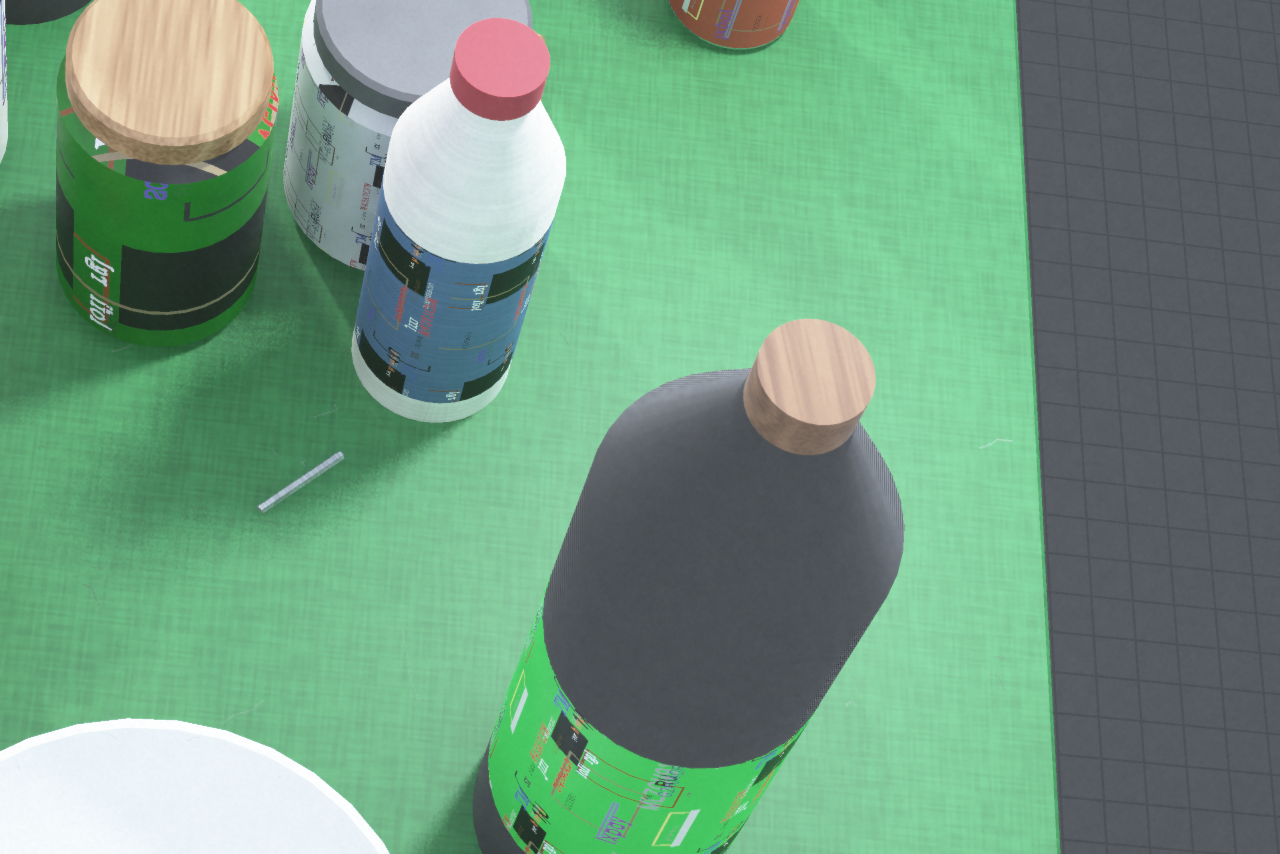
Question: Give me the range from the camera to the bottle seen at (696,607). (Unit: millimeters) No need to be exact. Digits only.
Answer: 721

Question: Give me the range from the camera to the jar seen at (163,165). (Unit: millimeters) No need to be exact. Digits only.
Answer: 901

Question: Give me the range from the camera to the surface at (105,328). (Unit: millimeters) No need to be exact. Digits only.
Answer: 992

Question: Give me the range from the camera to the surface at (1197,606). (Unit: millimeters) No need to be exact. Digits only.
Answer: 2098

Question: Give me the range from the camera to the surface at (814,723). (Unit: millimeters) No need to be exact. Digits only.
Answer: 981

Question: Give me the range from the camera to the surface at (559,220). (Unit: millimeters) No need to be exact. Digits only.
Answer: 1061

